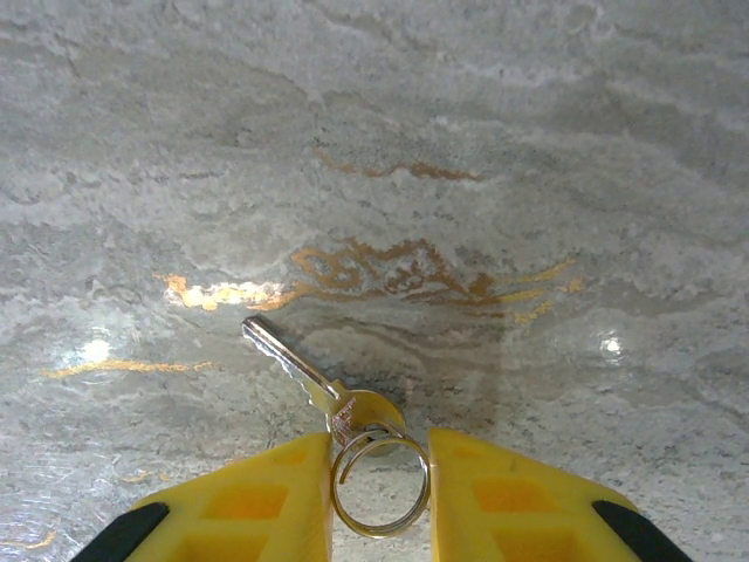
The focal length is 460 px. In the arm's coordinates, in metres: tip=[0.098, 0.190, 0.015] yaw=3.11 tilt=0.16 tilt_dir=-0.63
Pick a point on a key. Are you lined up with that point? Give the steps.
Key: pixel (355, 412)
Spot straight below the gripper: (381, 454)
Error right in the image ≈ -0.005 m
Error up in the image ≈ 0.009 m
Image right, in the arm's axes = (cos(yaw), sin(yaw)) = (cos(3.11), sin(3.11)) = (-1.000, 0.032)
Image up, in the arm's axes = (-sin(yaw), cos(yaw)) = (-0.032, -1.000)
Move = error right × image right + error up × image up = -0.005 × (-1.000, 0.032) + 0.009 × (-0.032, -1.000) = (0.005, -0.009) m
New position = tip + move = (0.098, 0.190) + (0.005, -0.009) = (0.103, 0.181) m
Length of the move = √(0.005² + (-0.009)²) = 0.010 m
Lined up (within 0.02 m)? 0.010 < 0.02, so yes
